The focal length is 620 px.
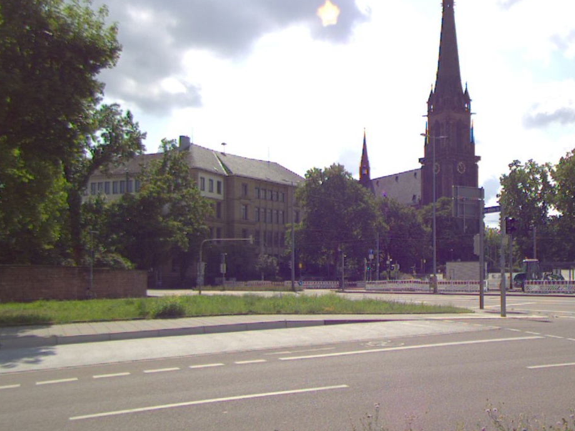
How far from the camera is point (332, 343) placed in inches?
453

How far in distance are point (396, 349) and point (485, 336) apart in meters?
2.54

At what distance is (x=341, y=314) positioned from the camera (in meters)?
16.1

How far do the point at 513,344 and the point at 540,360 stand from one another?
6.26 ft

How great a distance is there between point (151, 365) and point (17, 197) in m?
30.8

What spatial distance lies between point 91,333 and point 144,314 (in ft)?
10.2

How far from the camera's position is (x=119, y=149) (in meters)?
61.3

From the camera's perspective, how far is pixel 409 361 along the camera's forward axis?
342 inches

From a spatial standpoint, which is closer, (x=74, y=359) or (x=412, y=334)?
(x=74, y=359)

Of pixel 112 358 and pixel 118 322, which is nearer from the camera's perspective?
pixel 112 358

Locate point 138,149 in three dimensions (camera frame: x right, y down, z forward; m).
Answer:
(-14.71, -6.29, 66.95)

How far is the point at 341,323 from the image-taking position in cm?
1484

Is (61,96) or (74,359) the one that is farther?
(61,96)

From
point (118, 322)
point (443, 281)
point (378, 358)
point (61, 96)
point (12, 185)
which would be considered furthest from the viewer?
point (443, 281)

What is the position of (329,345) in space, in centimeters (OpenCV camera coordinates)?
(79, 231, 1131)

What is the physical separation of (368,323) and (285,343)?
10.9 feet

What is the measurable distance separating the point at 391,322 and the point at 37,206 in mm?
29051

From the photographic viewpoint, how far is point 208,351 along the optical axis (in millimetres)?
11367

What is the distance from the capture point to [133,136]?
62.3 m

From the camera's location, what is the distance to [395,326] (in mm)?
14060

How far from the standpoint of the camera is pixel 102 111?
6182cm

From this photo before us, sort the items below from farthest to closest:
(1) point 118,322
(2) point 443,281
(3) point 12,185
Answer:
(2) point 443,281 → (3) point 12,185 → (1) point 118,322

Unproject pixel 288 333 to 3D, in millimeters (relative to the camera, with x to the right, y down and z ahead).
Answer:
(52, 2454, 13443)
